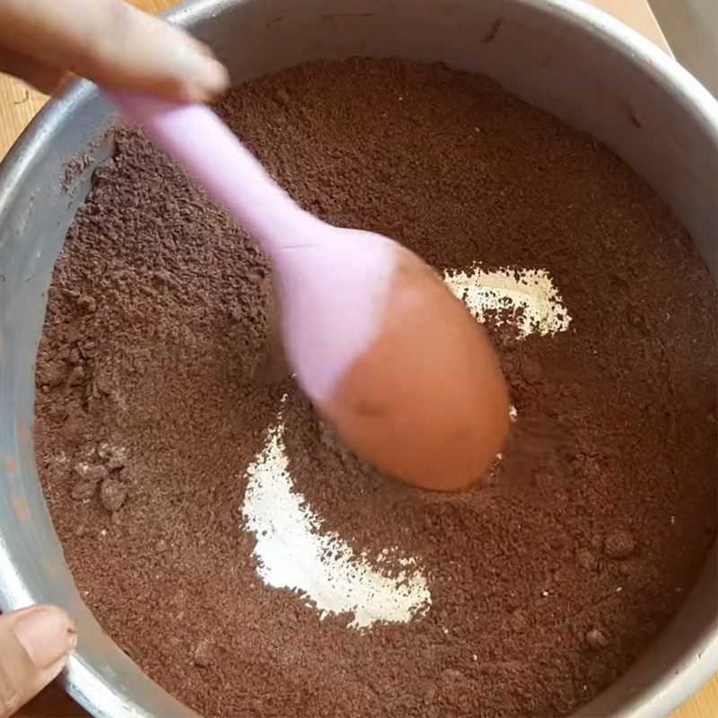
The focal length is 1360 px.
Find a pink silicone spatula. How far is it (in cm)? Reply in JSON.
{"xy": [354, 317], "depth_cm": 37.4}
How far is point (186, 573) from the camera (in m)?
0.403
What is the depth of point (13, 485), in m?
0.385
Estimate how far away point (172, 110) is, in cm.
36.2
